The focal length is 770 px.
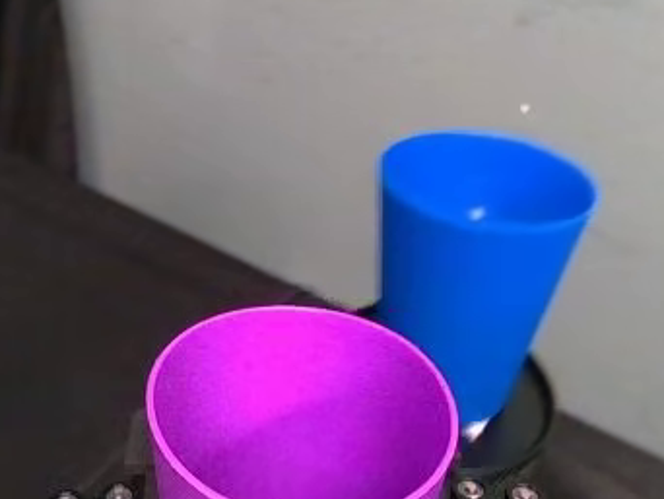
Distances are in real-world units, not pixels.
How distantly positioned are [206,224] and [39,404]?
56.7cm

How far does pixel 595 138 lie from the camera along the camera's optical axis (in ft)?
2.023

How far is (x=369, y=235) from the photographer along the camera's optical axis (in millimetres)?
789

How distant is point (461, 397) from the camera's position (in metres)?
0.252

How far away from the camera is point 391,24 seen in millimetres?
670

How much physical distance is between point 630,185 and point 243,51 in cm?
38.7

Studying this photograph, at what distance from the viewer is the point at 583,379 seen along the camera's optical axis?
0.721 meters

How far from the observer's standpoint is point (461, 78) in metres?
0.655

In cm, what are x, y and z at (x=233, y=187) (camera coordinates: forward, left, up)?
(87.1, 11.3, 7.2)

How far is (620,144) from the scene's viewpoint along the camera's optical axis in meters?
0.608

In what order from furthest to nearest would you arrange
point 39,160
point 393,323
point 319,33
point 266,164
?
point 39,160
point 266,164
point 319,33
point 393,323

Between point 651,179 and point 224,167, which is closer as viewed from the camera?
point 651,179

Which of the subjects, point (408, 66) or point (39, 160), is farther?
point (39, 160)

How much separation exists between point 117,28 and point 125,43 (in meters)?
0.020

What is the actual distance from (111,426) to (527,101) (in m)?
0.427

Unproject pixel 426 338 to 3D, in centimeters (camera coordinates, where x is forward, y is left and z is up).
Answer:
(24.0, -2.8, -2.7)

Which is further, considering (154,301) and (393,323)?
(154,301)

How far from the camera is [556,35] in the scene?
0.597m

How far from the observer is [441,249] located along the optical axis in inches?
8.59

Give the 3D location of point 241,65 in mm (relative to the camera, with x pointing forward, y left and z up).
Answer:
(785, 95, 193)

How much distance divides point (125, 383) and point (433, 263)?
0.738 feet

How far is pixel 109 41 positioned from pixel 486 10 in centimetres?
47.9

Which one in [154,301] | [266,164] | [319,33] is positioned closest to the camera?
[154,301]
